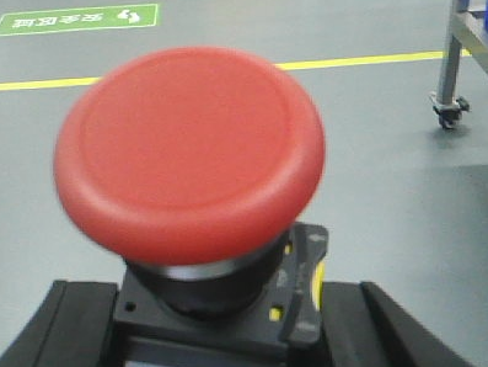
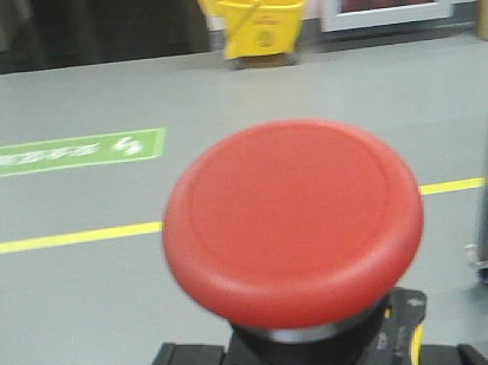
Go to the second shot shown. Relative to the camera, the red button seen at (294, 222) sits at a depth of four inches.
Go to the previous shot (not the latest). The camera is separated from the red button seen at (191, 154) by three inches.
